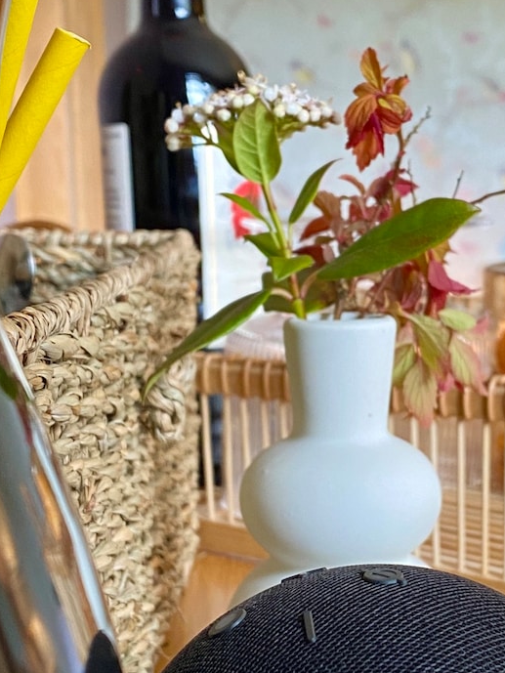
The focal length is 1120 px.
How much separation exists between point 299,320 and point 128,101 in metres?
0.46

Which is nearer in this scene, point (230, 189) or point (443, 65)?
point (230, 189)

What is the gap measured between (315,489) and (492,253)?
267cm

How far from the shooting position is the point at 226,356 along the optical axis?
0.78 m

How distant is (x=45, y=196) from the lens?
166 centimetres

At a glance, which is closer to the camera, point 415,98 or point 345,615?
point 345,615

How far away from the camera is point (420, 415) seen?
0.59 meters

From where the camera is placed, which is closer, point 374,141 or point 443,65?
point 374,141

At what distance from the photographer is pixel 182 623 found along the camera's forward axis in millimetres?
659

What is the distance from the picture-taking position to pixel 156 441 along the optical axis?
57cm

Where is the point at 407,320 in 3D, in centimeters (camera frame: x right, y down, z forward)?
(8, -1, 58)

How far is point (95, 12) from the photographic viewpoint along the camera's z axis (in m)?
2.26

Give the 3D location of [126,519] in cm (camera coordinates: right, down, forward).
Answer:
(-6, 8, 50)

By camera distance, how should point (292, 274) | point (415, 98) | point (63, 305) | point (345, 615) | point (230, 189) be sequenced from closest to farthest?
point (345, 615) → point (63, 305) → point (292, 274) → point (230, 189) → point (415, 98)

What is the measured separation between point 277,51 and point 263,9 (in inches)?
4.4

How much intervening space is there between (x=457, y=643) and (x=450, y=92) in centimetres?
283

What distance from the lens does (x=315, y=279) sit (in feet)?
1.66

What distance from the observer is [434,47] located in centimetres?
296

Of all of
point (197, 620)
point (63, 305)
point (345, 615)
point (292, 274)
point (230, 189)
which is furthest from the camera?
point (230, 189)

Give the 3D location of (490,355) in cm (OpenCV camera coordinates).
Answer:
(19, 1, 89)

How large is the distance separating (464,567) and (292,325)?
30cm

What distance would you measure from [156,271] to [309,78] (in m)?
2.45

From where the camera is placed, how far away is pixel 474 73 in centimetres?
297
